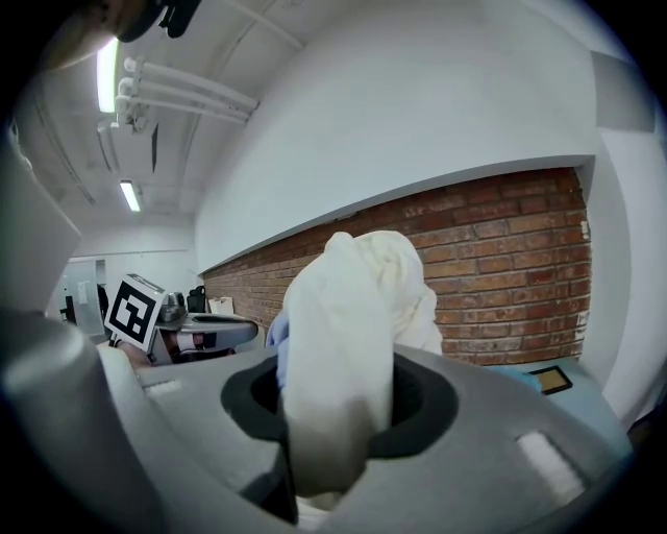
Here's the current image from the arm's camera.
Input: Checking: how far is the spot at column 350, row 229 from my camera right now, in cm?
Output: 71.6
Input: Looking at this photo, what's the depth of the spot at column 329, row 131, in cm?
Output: 58.1
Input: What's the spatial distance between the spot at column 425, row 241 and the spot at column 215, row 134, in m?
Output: 2.711
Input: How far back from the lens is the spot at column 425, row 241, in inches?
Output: 20.9
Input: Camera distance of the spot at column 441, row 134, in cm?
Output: 33.9
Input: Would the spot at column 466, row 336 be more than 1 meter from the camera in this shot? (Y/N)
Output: N
